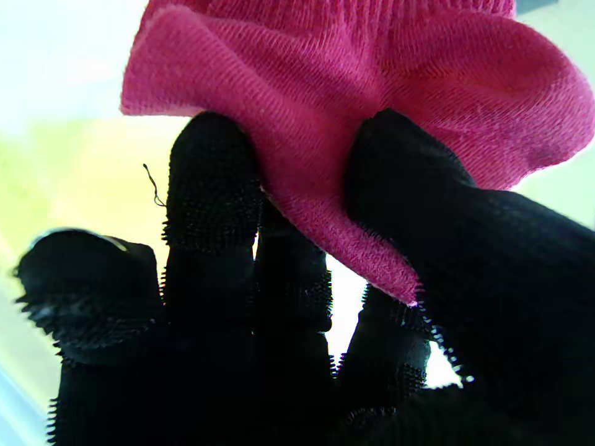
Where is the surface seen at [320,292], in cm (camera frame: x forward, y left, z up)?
(11.2, -0.7, -2.3)

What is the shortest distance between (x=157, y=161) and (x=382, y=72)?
0.312 meters

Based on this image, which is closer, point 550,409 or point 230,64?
point 550,409

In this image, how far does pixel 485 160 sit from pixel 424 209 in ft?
0.170

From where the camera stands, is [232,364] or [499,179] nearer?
[232,364]

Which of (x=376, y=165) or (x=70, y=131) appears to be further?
(x=70, y=131)

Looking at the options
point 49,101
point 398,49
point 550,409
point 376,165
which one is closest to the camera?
point 550,409

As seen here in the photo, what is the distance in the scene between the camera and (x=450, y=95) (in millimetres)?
102

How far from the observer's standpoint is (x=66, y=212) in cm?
31.9

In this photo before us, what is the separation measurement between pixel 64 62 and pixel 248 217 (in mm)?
361

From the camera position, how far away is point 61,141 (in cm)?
31.9

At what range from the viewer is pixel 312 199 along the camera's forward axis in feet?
0.308

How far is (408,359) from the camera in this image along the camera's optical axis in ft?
0.322

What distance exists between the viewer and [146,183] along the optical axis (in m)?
0.358

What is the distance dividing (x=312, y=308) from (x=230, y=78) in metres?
0.071

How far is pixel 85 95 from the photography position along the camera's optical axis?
33.4 cm

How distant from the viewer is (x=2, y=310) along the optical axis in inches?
11.85

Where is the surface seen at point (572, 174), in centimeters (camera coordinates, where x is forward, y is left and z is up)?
(84.3, -65.9, 11.5)

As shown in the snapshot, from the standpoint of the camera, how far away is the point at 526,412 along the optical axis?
5.0cm

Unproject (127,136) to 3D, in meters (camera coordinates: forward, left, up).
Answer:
(0.350, 0.180, 0.091)

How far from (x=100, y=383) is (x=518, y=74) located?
0.442 feet

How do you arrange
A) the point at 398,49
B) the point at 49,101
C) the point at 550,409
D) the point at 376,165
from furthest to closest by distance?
the point at 49,101 > the point at 398,49 > the point at 376,165 > the point at 550,409
